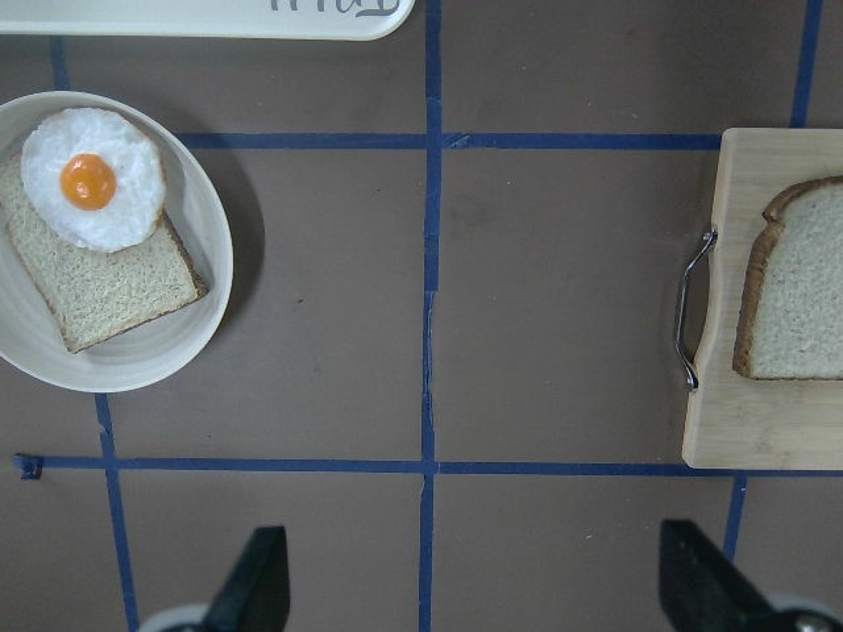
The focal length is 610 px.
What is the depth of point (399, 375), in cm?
44.6
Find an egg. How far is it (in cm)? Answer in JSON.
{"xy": [92, 174], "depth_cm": 38.2}
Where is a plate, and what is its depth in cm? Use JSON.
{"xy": [141, 356], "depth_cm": 43.3}
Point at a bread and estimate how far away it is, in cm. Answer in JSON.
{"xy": [788, 339], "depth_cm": 40.9}
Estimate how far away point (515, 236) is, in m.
0.419
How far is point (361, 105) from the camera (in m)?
0.399
